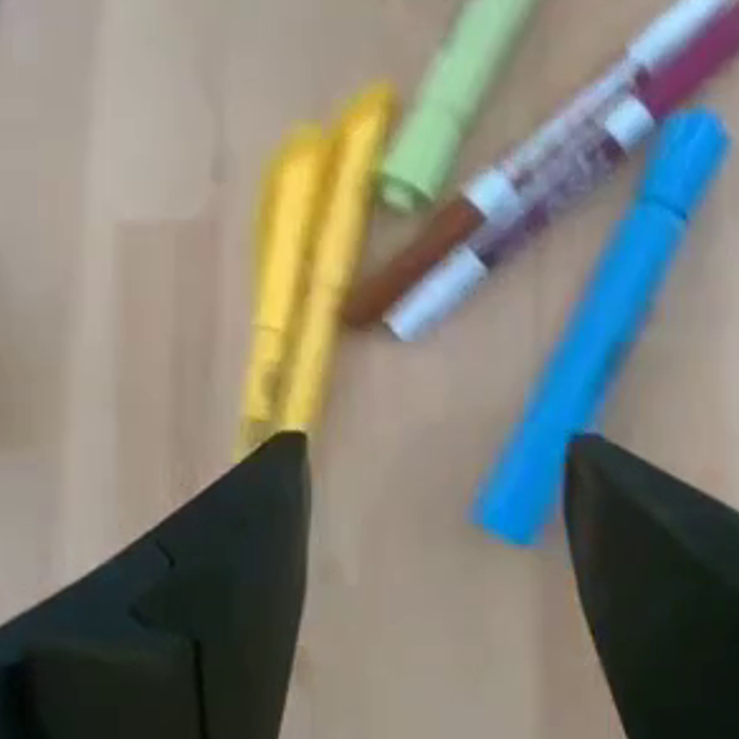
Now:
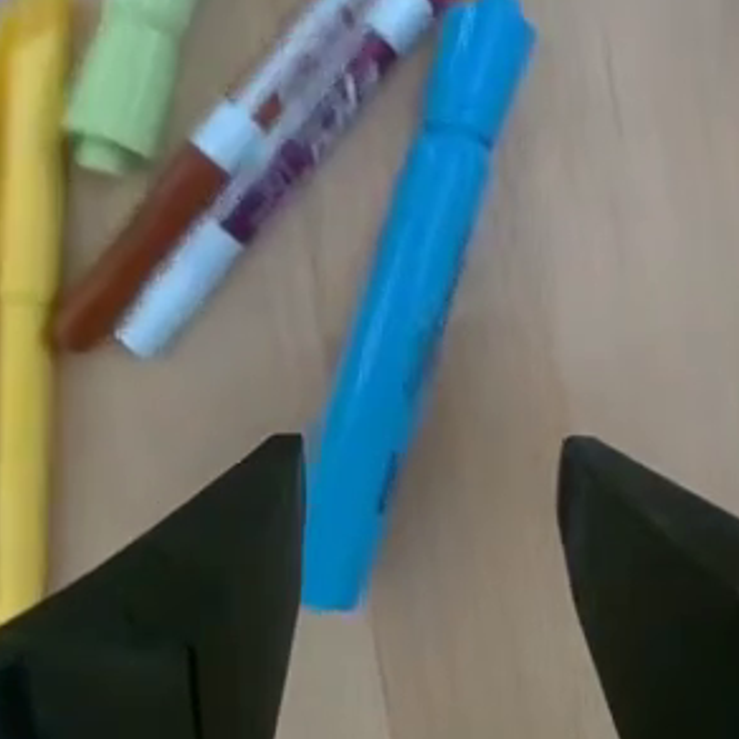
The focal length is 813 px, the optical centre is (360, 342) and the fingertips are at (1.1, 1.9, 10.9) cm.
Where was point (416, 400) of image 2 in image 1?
[600, 397]
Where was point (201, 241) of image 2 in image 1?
[459, 263]
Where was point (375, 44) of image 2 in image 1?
[608, 141]
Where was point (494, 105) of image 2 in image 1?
[692, 188]
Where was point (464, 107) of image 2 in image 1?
[668, 186]
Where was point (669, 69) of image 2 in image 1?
out of view
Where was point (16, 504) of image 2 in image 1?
[293, 427]
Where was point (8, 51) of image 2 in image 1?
[346, 128]
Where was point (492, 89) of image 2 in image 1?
[692, 177]
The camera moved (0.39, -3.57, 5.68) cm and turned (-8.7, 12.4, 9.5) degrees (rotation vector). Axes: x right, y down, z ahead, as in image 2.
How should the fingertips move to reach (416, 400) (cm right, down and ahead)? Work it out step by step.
Same point in image 1: (600, 397)
Lens distortion: small
Without the rotation = (600, 397) rotated by (8.7, -12.4, -9.5) degrees = (414, 249)
Disparity in y = 249 - 400 = -151 px
Pixels from centre = 249 - 342 = -93 px
Depth = (focal length * move down - pixels from centre * move ahead) / disparity = (813 * (-3.57) - (-93) * 5.68) / (-151) = (-2902.41 - (-528.24)) / (-151) = -2374.17 / (-151) = 15.7 cm
Right of the camera = (x - centre x) * depth / focal length = (416 - 360) * 15.7 / 813 = 1.1 cm
Down from the camera = (y - centre y) * depth / focal length = (400 - 342) * 15.7 / 813 = 1.1 cm
Offset = (right, down, depth) - fingertips = (1.1, 1.1, 15.7) - (1.1, 1.9, 10.9) = (0.0, -0.8, 4.8) cm
Between the fingers? no
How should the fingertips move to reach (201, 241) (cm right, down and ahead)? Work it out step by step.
Same point in image 1: (459, 263)
Lens distortion: small
Without the rotation = (459, 263) rotated by (8.7, -12.4, -9.5) degrees = (258, 135)
Disparity in y = 135 - 241 = -106 px
Pixels from centre = 135 - 342 = -207 px
Depth = (focal length * move down - pixels from centre * move ahead) / disparity = (813 * (-3.57) - (-207) * 5.68) / (-106) = (-2902.41 - (-1175.76)) / (-106) = -1726.65 / (-106) = 16.3 cm
Right of the camera = (x - centre x) * depth / focal length = (201 - 360) * 16.3 / 813 = -3.2 cm
Down from the camera = (y - centre y) * depth / focal length = (241 - 342) * 16.3 / 813 = -2.0 cm
Offset = (right, down, depth) - fingertips = (-3.2, -2.0, 16.3) - (1.1, 1.9, 10.9) = (-4.3, -3.9, 5.4) cm
Between the fingers? no
